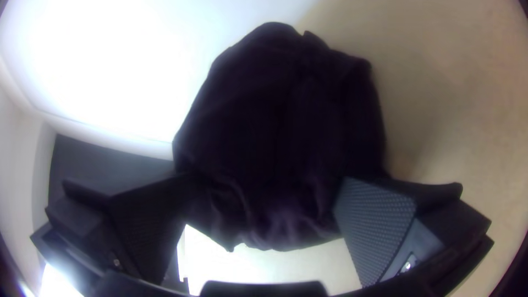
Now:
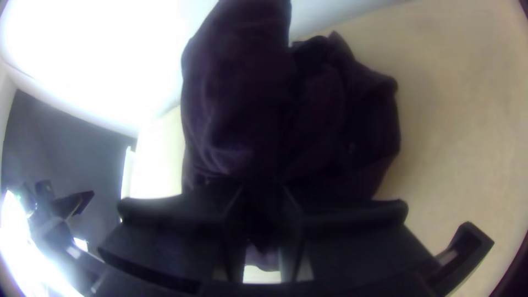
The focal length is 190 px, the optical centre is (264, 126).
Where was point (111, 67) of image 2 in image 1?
[150, 93]
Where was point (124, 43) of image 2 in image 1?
[157, 67]
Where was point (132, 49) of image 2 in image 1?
[166, 71]
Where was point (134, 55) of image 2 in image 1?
[169, 77]
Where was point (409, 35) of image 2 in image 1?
out of view
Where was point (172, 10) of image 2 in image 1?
[194, 26]
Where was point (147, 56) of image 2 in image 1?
[182, 76]
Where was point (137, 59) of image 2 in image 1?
[173, 80]
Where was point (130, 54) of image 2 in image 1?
[165, 77]
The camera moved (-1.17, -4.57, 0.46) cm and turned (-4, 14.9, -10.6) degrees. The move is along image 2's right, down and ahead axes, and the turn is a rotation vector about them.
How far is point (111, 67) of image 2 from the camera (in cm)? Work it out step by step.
Same point in image 1: (150, 93)
Lens distortion: too large to triangulate
Depth ≈ 43.1 cm
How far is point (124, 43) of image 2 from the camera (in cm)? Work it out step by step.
Same point in image 1: (157, 67)
Lens distortion: too large to triangulate
Depth ≈ 34.4 cm
